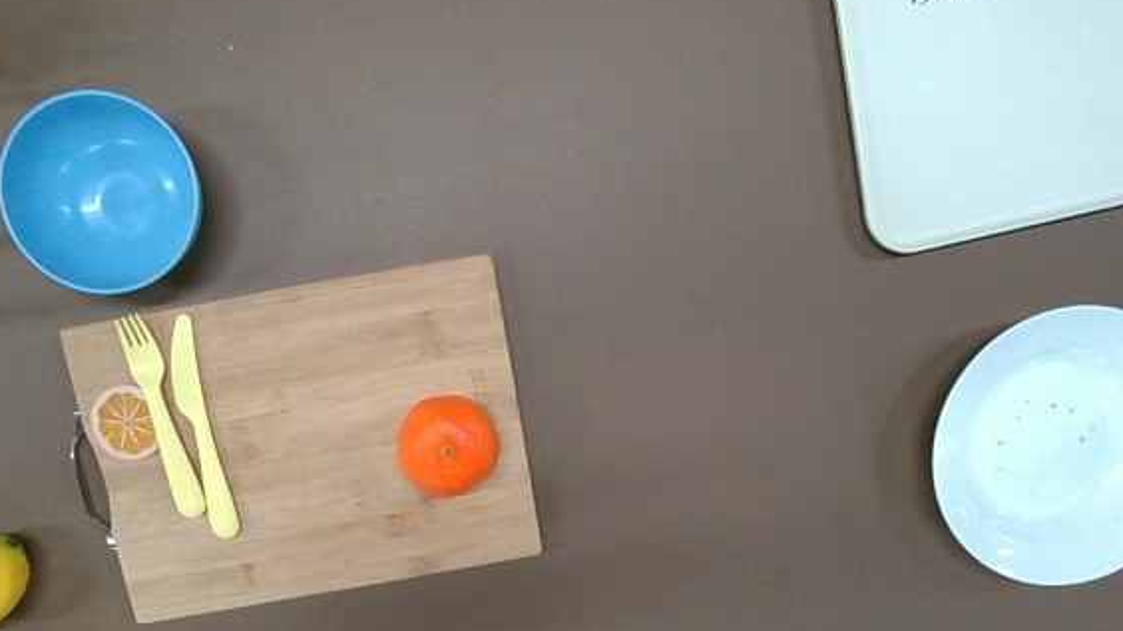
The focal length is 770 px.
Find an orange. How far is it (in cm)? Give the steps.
Pixel: (450, 444)
Edge pixels: (399, 445), (498, 445)
Size in the image = 498 − 399 = 99 px
Real size ≈ 7.1 cm
Distance from the camera = focal length × real size ÷ size in the image = 770 × 7.1 ÷ 99 = 55.2 cm
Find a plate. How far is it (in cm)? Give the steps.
Pixel: (1030, 434)
Edge pixels: (1028, 319), (1028, 582)
Size in the image = 582 − 319 = 263 px
Real size ≈ 21.5 cm
Distance from the camera = focal length × real size ÷ size in the image = 770 × 21.5 ÷ 263 = 62.9 cm
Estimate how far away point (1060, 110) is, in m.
0.58
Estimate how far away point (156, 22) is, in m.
0.55
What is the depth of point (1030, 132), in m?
0.59
